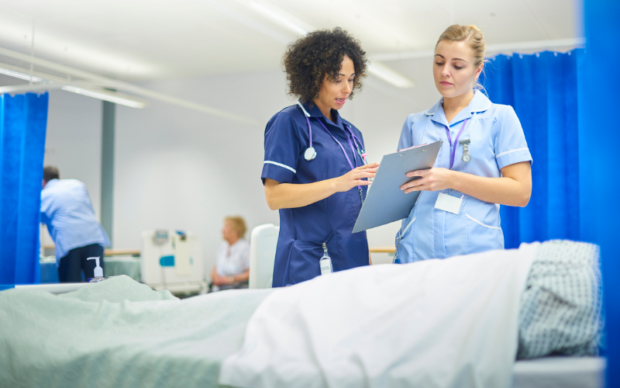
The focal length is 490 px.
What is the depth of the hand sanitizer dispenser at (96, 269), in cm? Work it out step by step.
Edge pixels: (96, 256), (96, 282)
True size ≈ 11.8 cm
Size in the image = 282 - 256 = 26 px
Distance = focal length · true size / size in the image = 490 · 11.8 / 26 = 222.4 cm
